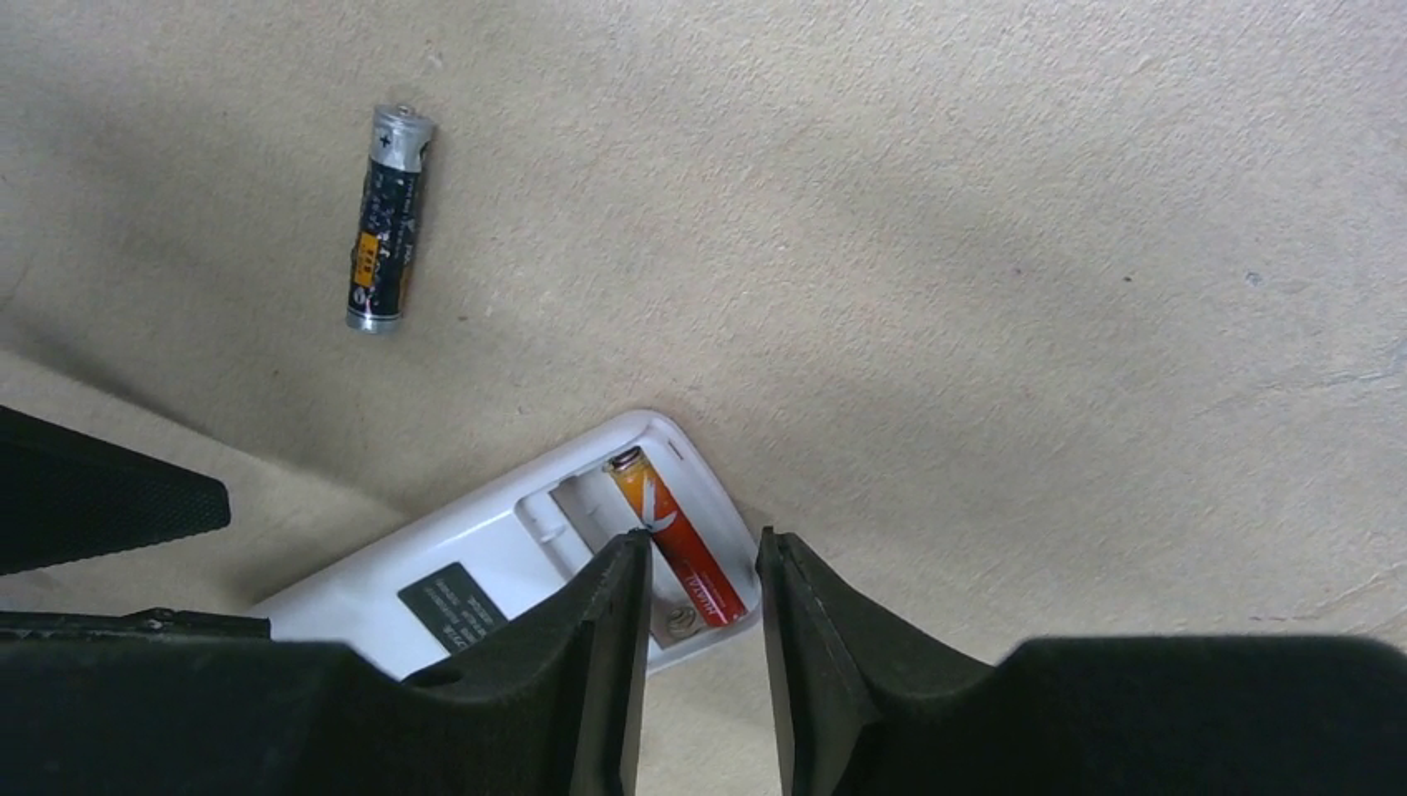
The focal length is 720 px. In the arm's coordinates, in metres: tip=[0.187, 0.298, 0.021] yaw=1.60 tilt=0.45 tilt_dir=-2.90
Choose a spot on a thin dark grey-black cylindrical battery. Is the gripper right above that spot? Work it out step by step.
Thin dark grey-black cylindrical battery: at (402, 131)
Going straight down, the gripper lands at: (707, 535)
Gap right in the picture ≈ -0.053 m
Gap up in the picture ≈ 0.078 m
Picture right, in the arm's axes = (cos(yaw), sin(yaw)) = (cos(1.60), sin(1.60)) = (-0.029, 1.000)
Picture up, in the arm's axes = (-sin(yaw), cos(yaw)) = (-1.000, -0.029)
Move = gap right * picture right + gap up * picture up = -0.053 * (-0.029, 1.000) + 0.078 * (-1.000, -0.029) = (-0.076, -0.055) m
Target = tip + move = (0.187, 0.298) + (-0.076, -0.055) = (0.111, 0.243) m
Length of the move = sqrt((-0.076)^2 + (-0.055)^2) = 0.094 m
Lined up (within 0.02 m)? 0.094 >= 0.02, so no
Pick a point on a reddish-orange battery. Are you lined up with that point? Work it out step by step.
Reddish-orange battery: at (696, 567)
Going straight down, the gripper lands at: (707, 535)
Gap right in the picture ≈ -0.002 m
Gap up in the picture ≈ -0.006 m
Picture right, in the arm's axes = (cos(yaw), sin(yaw)) = (cos(1.60), sin(1.60)) = (-0.029, 1.000)
Picture up, in the arm's axes = (-sin(yaw), cos(yaw)) = (-1.000, -0.029)
Move = gap right * picture right + gap up * picture up = -0.002 * (-0.029, 1.000) + (-0.006) * (-1.000, -0.029) = (0.006, -0.002) m
Target = tip + move = (0.187, 0.298) + (0.006, -0.002) = (0.193, 0.296) m
Length of the move = sqrt(0.006^2 + (-0.002)^2) = 0.006 m
Lined up (within 0.02 m)? 0.006 < 0.02, so yes
